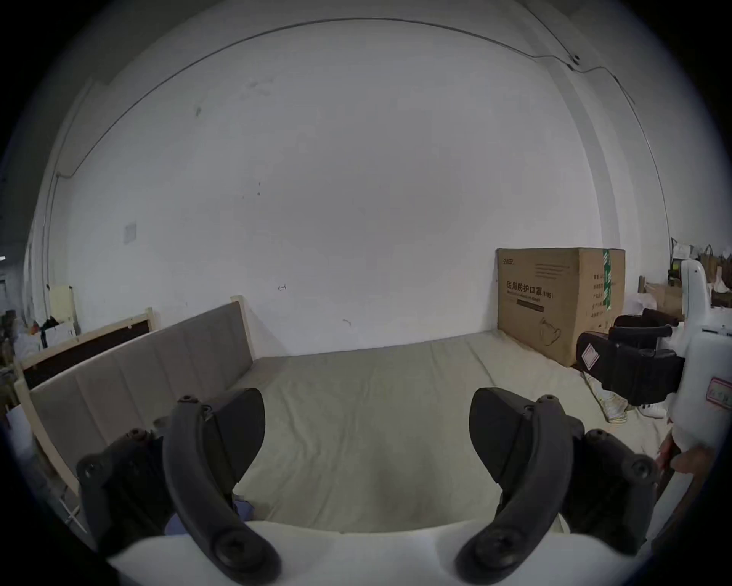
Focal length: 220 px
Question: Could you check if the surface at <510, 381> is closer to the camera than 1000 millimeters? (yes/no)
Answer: yes

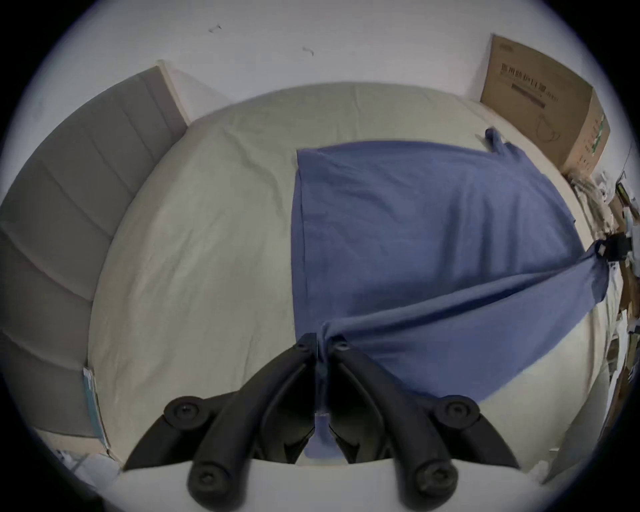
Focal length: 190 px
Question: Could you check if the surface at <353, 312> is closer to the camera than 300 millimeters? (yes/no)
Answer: yes

